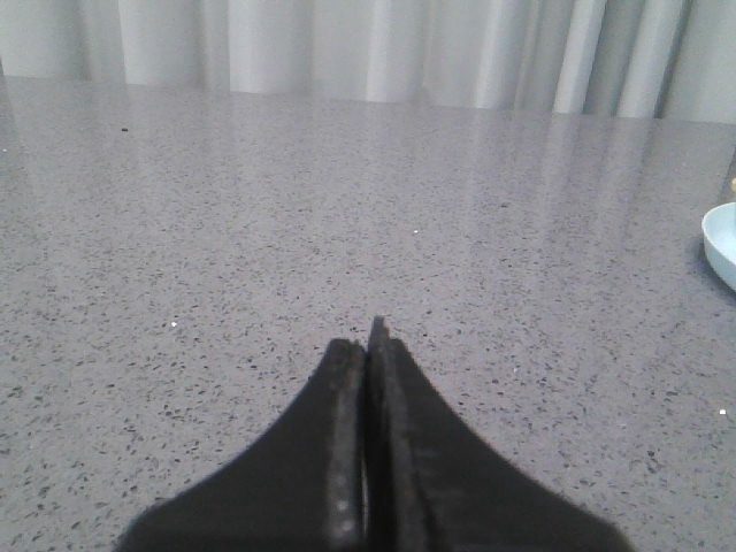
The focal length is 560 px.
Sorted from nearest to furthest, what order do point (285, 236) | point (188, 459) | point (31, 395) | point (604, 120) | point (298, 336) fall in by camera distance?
1. point (188, 459)
2. point (31, 395)
3. point (298, 336)
4. point (285, 236)
5. point (604, 120)

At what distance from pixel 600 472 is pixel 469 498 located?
0.152m

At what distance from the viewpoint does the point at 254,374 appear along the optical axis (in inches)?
8.96

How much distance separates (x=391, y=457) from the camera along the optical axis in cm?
7.9

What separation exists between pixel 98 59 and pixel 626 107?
0.674 m

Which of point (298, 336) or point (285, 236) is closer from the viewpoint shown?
point (298, 336)

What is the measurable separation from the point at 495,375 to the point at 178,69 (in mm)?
640

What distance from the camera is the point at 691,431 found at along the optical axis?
0.697 feet

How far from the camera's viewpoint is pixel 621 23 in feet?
2.232

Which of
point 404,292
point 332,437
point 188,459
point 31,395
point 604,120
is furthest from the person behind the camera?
point 604,120

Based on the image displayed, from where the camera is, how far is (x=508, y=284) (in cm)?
30.5

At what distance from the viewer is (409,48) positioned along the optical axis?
0.701 m

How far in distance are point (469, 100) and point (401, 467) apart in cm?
69.4

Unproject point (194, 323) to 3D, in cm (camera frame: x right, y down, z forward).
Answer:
(-7.9, 3.3, 25.7)

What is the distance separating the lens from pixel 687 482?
0.624 feet

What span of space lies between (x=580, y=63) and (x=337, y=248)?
0.499 metres

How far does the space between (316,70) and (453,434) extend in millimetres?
703

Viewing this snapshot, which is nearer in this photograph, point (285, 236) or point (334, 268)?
point (334, 268)

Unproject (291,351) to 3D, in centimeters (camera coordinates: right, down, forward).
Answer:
(-3.3, 4.3, 24.2)

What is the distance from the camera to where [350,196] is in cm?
41.1

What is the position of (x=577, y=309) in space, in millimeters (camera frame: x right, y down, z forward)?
(105, 30, 285)

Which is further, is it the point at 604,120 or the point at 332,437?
the point at 604,120

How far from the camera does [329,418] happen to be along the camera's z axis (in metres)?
0.083
